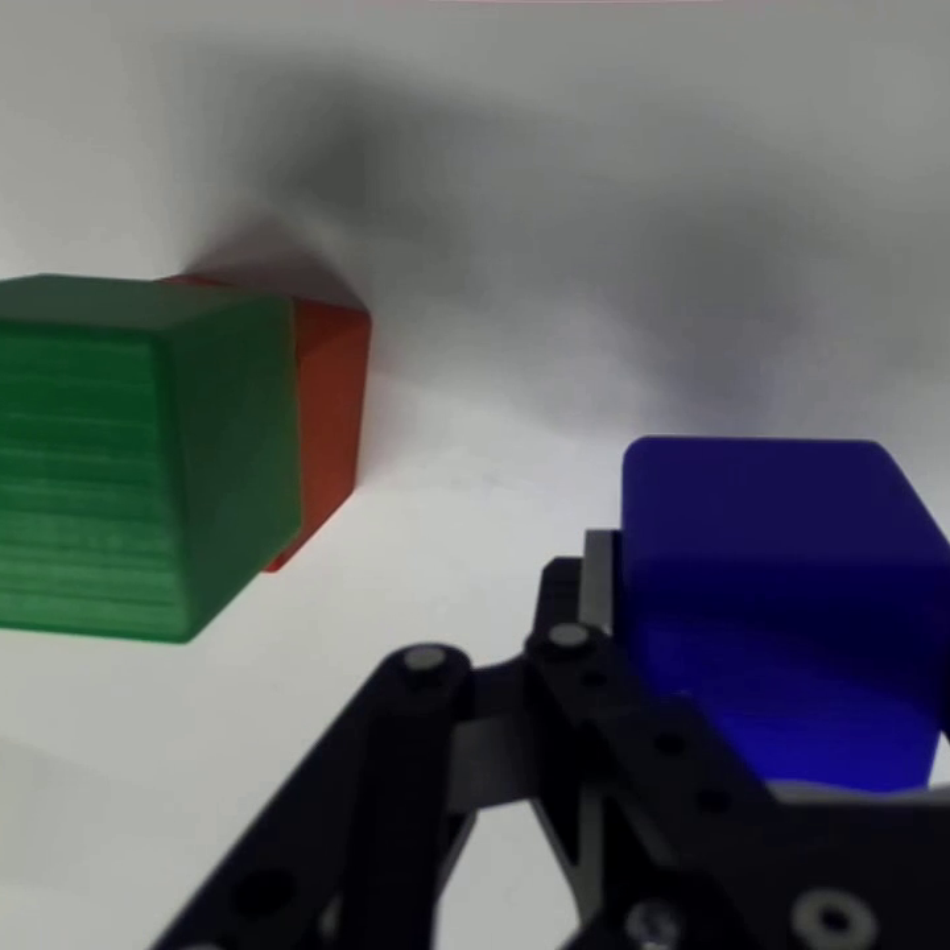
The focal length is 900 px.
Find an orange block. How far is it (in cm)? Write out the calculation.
Position in the image: (335, 327)
Edge pixels: (309, 537), (333, 305)
Apparent size = √((333 - 309)² + (537 - 305)²) = 233 px
Physical size ≈ 5.5 cm
Depth = focal length × physical size / apparent size = 900 × 5.5 / 233 = 21.2 cm
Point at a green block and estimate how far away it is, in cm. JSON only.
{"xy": [71, 404], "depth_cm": 12.8}
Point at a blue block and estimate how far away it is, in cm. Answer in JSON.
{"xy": [792, 575], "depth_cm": 13.5}
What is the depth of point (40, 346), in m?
0.125
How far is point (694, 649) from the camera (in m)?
0.138
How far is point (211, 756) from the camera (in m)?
0.271
